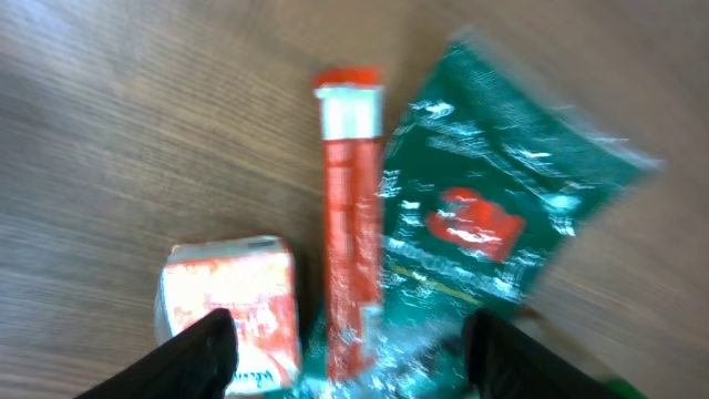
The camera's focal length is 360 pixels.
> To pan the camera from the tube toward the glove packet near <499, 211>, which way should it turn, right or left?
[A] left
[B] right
[B]
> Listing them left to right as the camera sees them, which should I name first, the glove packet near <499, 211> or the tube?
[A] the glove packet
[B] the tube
[B]
